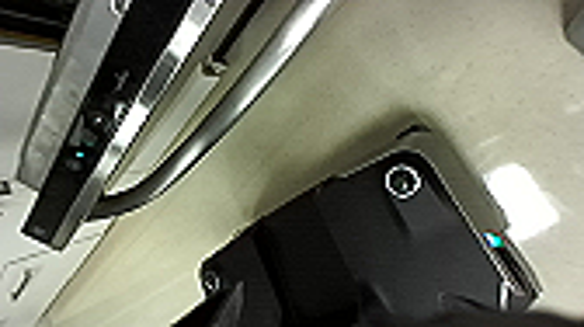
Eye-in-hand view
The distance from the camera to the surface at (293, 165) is 96.7 cm.
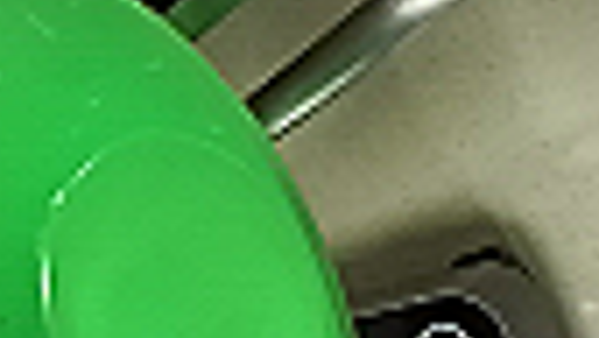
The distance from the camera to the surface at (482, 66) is 88.0 cm.
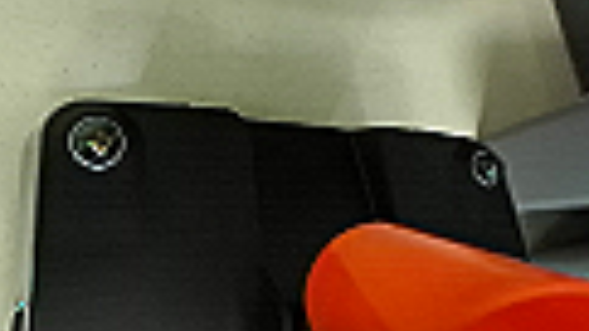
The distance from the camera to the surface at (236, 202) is 47.9 cm.
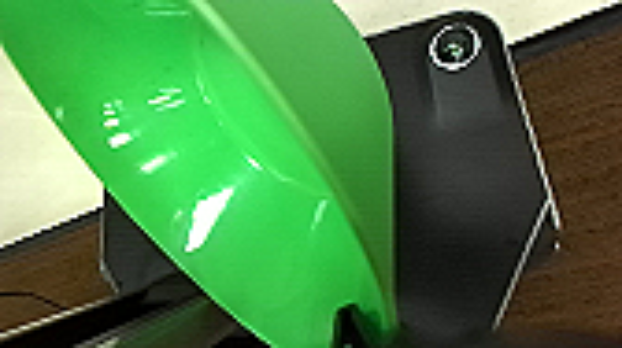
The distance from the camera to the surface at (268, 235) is 19.9 cm.
